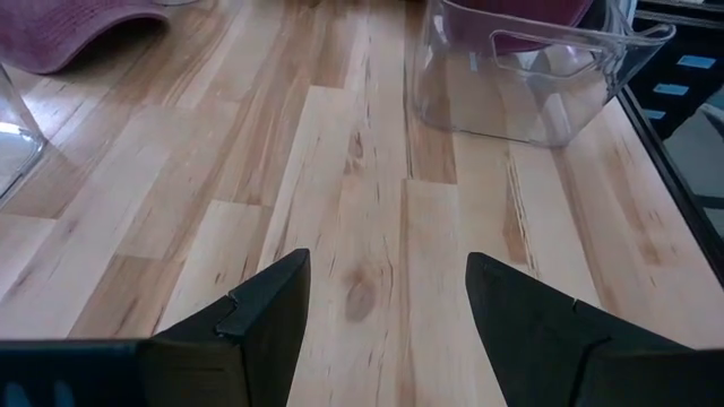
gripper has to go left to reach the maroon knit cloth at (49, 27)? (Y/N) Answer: Y
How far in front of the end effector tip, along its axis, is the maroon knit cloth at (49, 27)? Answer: 9.1 in
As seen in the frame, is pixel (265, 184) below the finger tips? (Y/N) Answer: N
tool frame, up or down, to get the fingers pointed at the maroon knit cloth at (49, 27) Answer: up
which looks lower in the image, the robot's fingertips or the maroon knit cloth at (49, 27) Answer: the robot's fingertips
